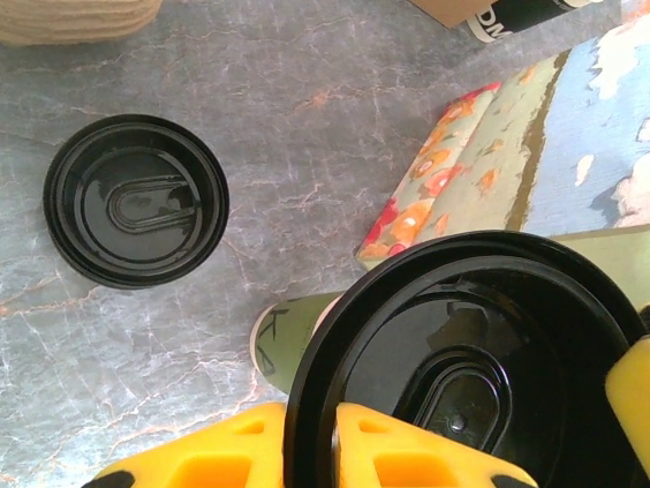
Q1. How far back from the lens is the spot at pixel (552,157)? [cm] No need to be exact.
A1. Approx. 28 centimeters.

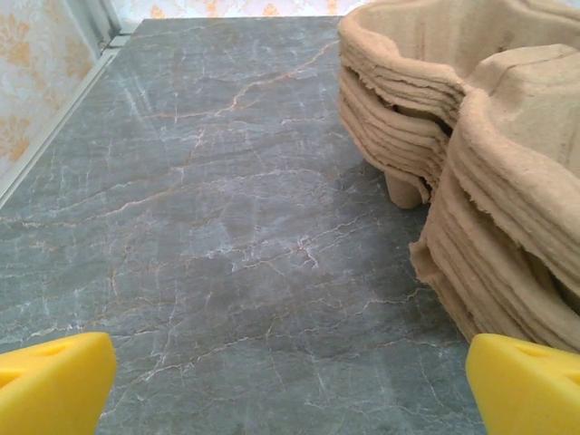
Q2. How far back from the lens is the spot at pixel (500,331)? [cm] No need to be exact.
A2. Approx. 12 centimeters.

